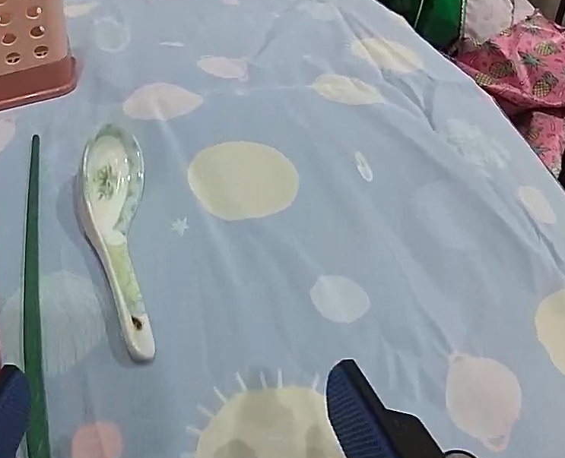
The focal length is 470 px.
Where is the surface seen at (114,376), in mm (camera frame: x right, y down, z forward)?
(-58, 53, 154)

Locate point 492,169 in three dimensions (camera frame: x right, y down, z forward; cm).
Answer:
(12.9, -3.6, 26.5)

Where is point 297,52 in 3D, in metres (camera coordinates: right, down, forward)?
(0.016, -0.133, 0.342)

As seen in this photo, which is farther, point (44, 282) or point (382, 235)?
point (382, 235)

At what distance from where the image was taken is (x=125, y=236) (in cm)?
19.7

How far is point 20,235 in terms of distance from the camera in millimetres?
191

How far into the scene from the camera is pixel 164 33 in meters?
0.35

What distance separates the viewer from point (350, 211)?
223 mm

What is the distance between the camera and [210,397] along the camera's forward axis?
0.504 feet

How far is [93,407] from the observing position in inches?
5.69

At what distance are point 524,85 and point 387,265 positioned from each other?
751 mm

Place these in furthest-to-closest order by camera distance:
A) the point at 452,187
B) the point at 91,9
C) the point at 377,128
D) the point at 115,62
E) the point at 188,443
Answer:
1. the point at 91,9
2. the point at 115,62
3. the point at 377,128
4. the point at 452,187
5. the point at 188,443

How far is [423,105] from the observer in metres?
0.30

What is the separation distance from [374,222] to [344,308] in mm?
52

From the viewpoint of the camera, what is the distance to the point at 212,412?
15.0 cm

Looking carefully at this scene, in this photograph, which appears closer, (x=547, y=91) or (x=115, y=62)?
(x=115, y=62)

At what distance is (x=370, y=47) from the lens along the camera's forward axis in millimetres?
365

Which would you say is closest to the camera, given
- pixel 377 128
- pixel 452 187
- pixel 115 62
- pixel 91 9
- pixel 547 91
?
pixel 452 187

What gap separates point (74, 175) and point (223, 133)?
8.3cm

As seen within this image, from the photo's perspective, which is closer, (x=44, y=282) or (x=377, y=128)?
(x=44, y=282)

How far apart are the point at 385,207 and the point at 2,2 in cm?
24.7

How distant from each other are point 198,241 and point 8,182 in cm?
10.9

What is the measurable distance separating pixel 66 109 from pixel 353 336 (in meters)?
0.21
